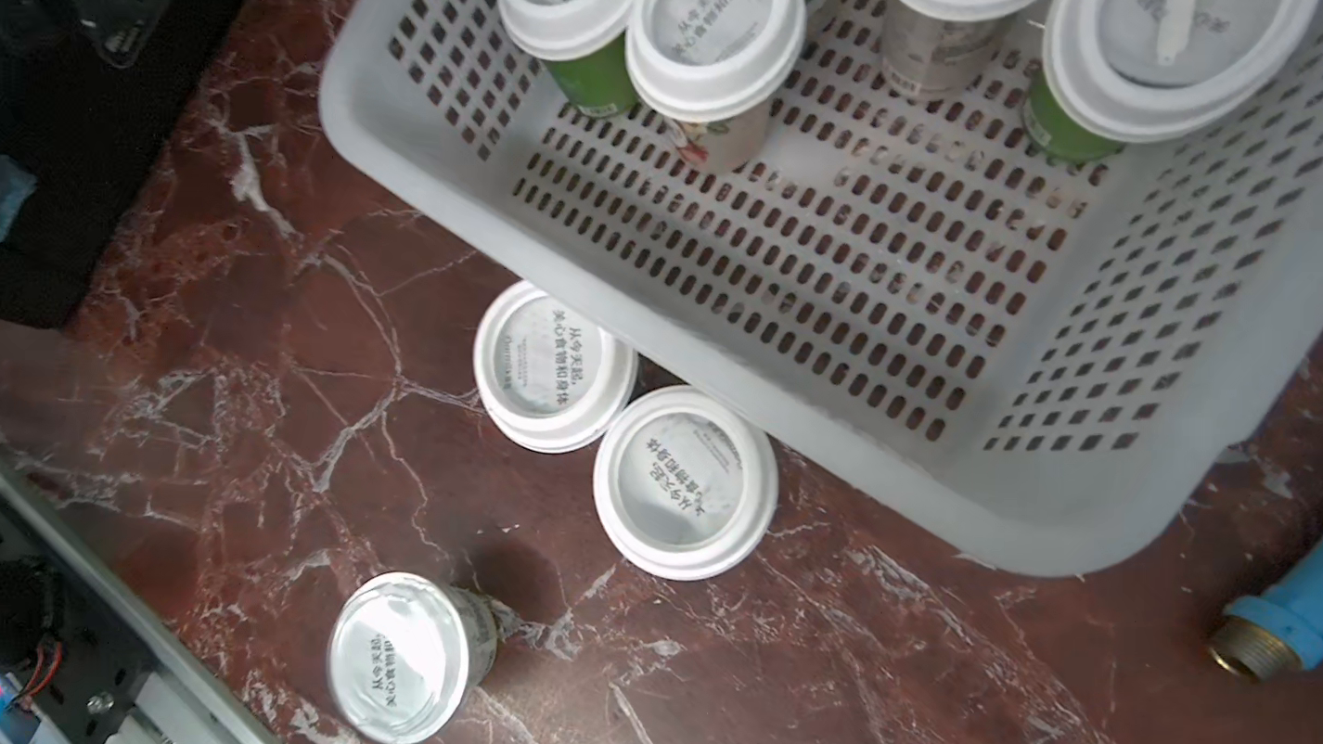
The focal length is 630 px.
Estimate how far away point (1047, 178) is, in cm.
28.4
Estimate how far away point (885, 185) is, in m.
0.302
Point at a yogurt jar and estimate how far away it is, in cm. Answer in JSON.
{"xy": [715, 28], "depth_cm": 26.0}
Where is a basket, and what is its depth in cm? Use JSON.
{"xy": [1007, 329], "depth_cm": 28.2}
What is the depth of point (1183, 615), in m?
0.257
